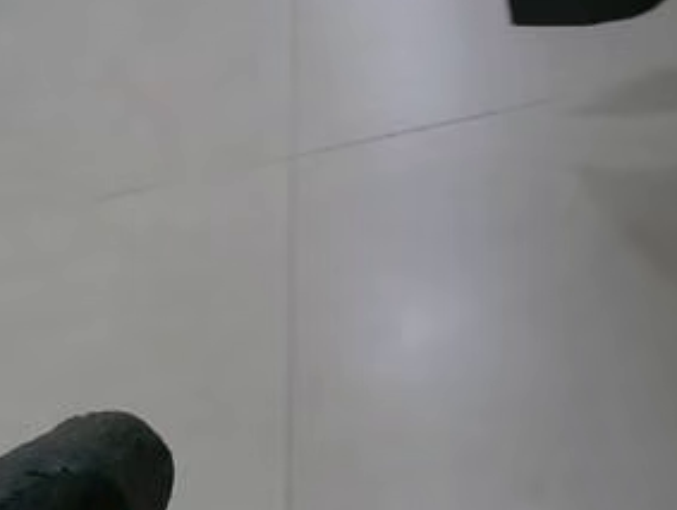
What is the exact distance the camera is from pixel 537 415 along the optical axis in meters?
0.897

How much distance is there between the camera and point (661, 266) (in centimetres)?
95.0

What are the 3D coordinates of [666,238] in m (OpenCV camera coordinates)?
(0.330, -0.017, 0.967)

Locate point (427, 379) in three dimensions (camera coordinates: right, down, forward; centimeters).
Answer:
(8.8, 12.3, 95.4)

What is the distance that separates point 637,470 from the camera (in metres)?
0.842

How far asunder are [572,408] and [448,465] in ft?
0.419

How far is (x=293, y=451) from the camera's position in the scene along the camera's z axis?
3.124ft

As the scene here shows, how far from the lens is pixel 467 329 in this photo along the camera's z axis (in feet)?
3.192

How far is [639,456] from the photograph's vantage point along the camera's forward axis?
2.782ft

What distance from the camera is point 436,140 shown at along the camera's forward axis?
44.92 inches

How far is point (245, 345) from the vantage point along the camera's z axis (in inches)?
41.00

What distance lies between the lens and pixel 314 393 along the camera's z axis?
0.982 metres

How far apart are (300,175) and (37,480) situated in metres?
1.095

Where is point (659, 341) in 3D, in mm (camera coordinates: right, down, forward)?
(304, 82, 903)
